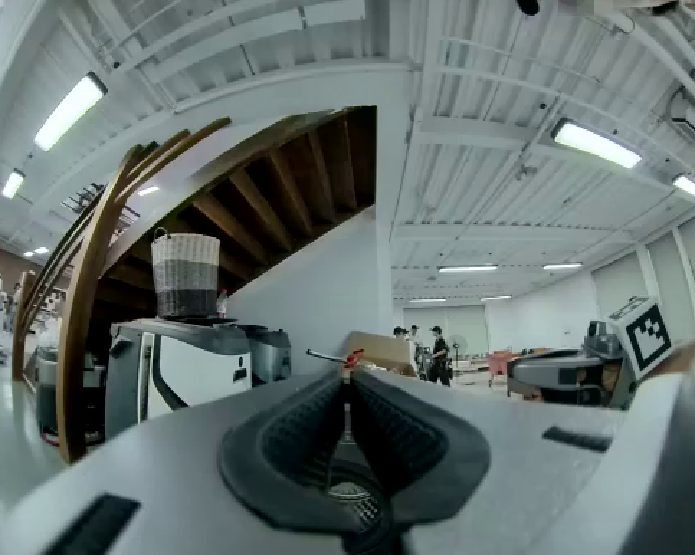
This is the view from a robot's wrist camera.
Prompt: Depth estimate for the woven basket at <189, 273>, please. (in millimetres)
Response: About 960 millimetres from the camera.

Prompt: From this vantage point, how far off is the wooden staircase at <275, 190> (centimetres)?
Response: Looks like 150.9 centimetres.

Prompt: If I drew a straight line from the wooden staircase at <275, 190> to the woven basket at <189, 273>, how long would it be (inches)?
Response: Estimated: 34.7 inches.

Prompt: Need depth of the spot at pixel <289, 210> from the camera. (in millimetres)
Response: The camera is 1784 millimetres from the spot at pixel <289, 210>.

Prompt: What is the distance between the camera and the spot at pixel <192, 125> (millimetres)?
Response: Approximately 1109 millimetres.

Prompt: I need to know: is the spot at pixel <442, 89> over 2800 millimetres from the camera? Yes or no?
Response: No

